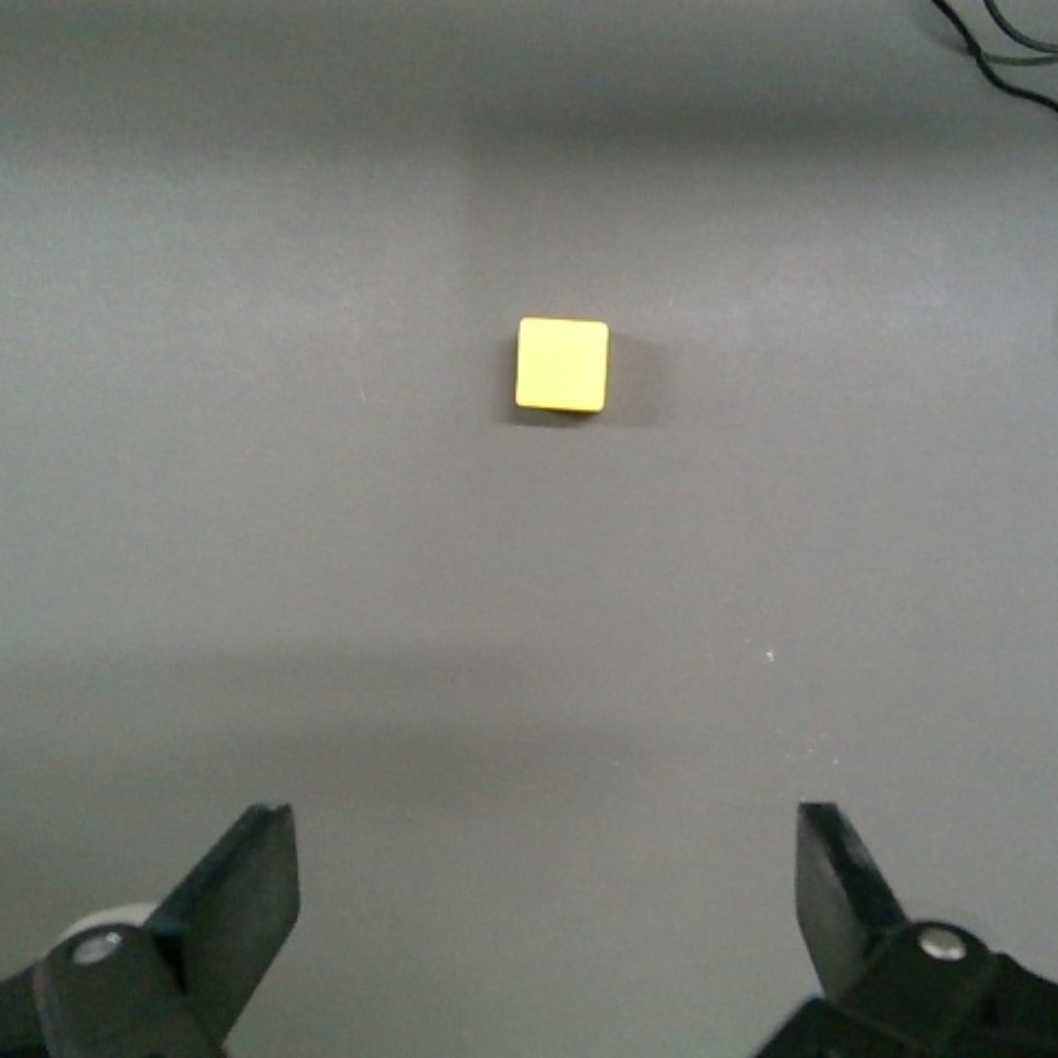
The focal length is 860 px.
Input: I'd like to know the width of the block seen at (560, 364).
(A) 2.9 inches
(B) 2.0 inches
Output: (B)
